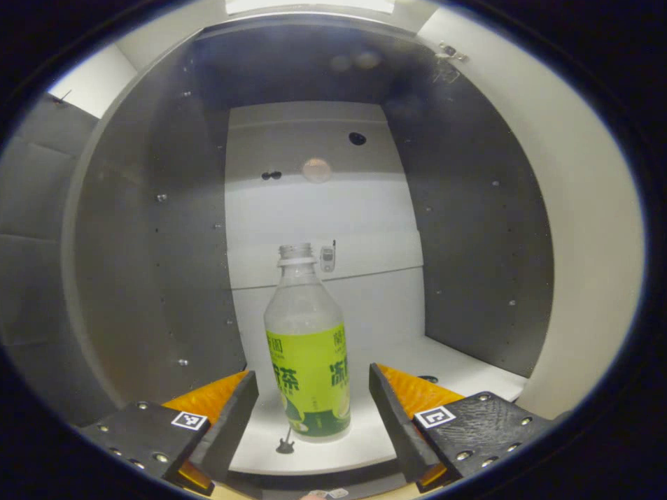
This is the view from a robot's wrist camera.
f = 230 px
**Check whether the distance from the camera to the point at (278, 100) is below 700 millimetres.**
yep

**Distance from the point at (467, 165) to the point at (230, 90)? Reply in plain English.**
As the crow flies, the point at (230, 90) to the point at (467, 165) is 471 millimetres.

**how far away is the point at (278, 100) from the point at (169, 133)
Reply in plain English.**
Going straight from the point at (169, 133) to the point at (278, 100) covers 368 millimetres.

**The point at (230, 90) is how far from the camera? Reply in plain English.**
The camera is separated from the point at (230, 90) by 315 millimetres.

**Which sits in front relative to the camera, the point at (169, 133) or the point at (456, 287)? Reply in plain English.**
The nearer to the camera, of the point at (169, 133) and the point at (456, 287), is the point at (169, 133).

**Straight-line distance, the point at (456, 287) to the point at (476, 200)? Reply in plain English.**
The actual distance between the point at (456, 287) and the point at (476, 200) is close to 162 millimetres.

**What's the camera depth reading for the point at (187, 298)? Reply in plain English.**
Relative to the camera, the point at (187, 298) sits at a depth of 189 millimetres.

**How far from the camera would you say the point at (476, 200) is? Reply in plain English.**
Measured from the camera, the point at (476, 200) is 263 millimetres away.

